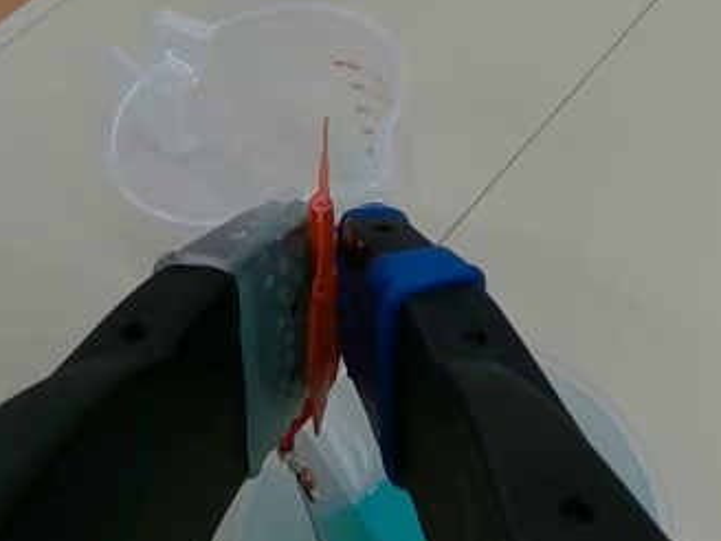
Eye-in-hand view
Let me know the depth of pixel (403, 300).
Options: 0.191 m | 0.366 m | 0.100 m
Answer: 0.100 m
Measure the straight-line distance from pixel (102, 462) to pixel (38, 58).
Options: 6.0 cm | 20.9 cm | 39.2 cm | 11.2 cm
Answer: 39.2 cm
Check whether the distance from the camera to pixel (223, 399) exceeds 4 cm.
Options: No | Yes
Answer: Yes
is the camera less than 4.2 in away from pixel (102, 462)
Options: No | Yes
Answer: Yes
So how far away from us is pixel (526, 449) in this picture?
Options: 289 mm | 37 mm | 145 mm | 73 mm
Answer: 73 mm
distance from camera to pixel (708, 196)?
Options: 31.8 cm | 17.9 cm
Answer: 31.8 cm
